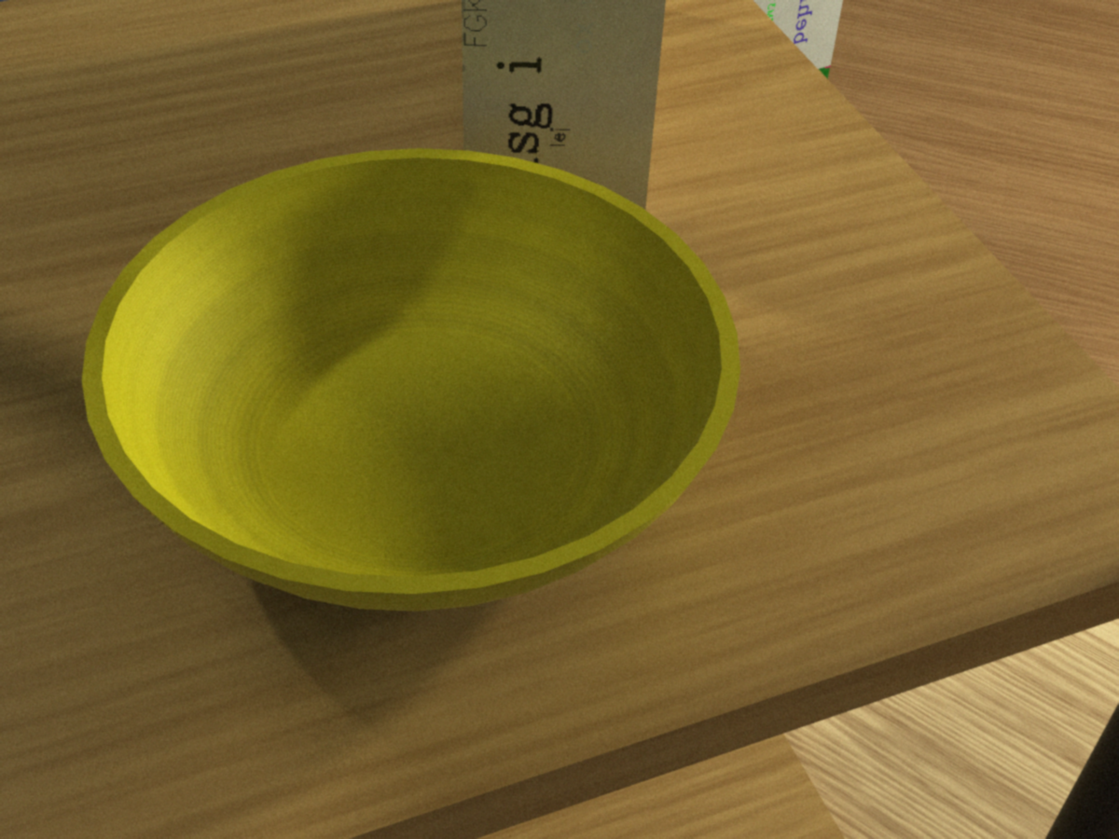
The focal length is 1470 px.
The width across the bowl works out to 4 in.
